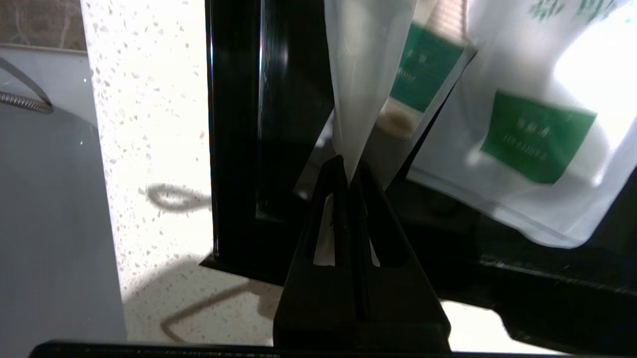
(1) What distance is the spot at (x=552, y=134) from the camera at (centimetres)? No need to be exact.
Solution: 11
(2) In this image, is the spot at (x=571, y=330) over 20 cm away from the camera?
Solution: no
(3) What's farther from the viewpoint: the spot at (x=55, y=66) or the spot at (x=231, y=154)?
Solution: spot at (x=55, y=66)
